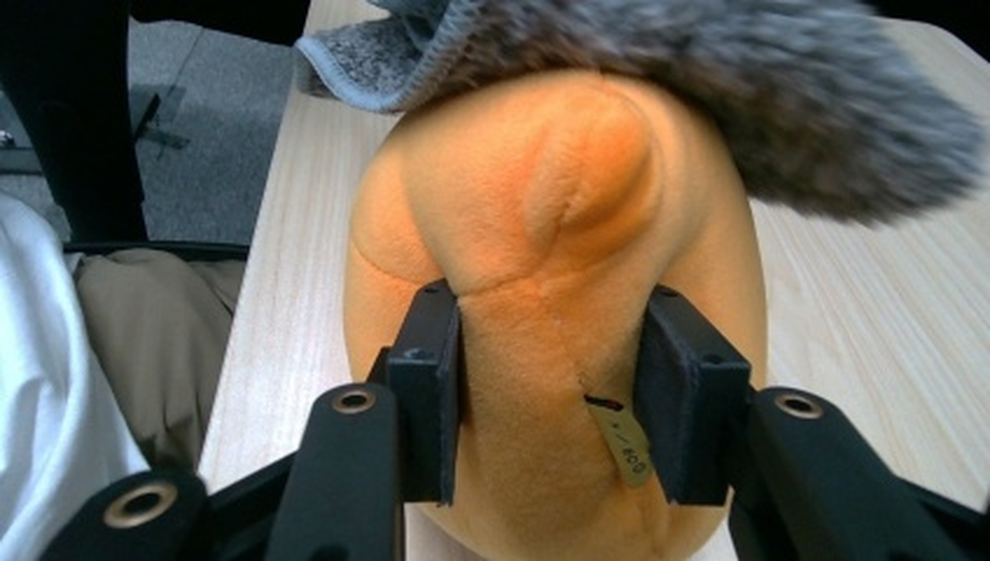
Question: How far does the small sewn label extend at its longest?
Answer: 17 millimetres or so.

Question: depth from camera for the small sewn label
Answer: 87 millimetres from the camera.

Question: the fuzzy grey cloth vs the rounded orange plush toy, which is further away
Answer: The fuzzy grey cloth is deeper.

